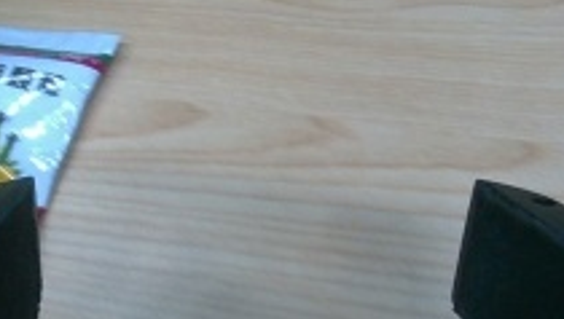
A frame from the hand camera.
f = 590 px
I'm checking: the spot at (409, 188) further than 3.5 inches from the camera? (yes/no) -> Yes.
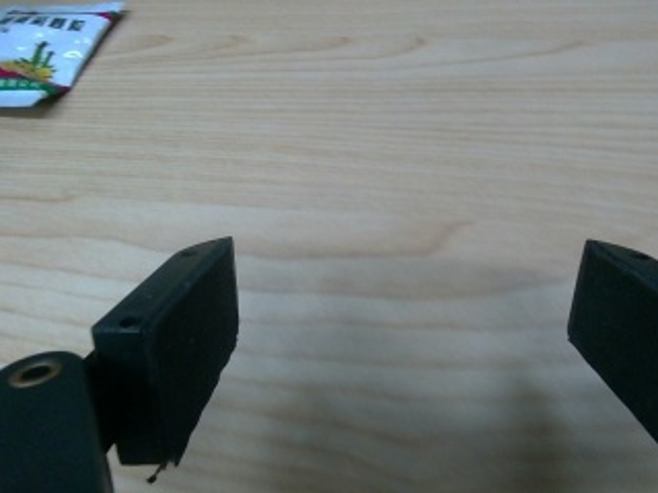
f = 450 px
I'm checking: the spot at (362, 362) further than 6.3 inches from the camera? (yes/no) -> No.
